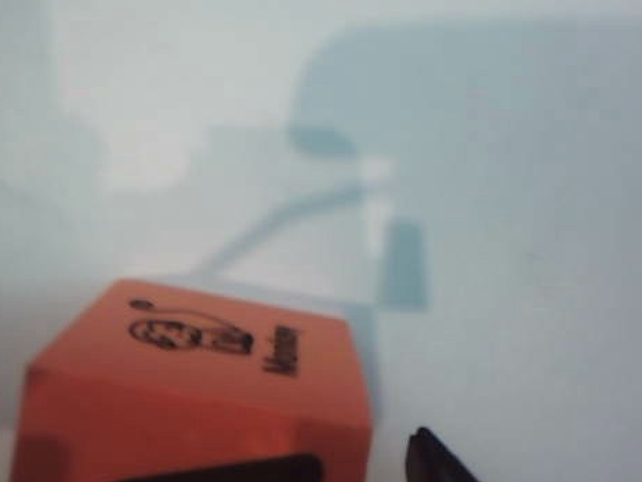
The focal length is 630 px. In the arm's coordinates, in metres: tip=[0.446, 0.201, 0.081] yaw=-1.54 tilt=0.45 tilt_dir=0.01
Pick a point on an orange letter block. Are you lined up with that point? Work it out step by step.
Orange letter block: at (198, 431)
Going straight down, the gripper lands at: (195, 451)
Error right in the image ≈ 0.001 m
Error up in the image ≈ 0.009 m
Image right, in the arm's axes = (cos(yaw), sin(yaw)) = (cos(-1.54), sin(-1.54)) = (0.031, -1.000)
Image up, in the arm's axes = (-sin(yaw), cos(yaw)) = (1.000, 0.031)
Move = error right × image right + error up × image up = 0.001 × (0.031, -1.000) + 0.009 × (1.000, 0.031) = (0.009, -0.001) m
Goal = tip + move = (0.446, 0.201) + (0.009, -0.001) = (0.455, 0.200) m
Distance to move = √(0.009² + (-0.001)²) = 0.009 m
Lined up (within 0.02 m)? 0.009 < 0.02, so yes
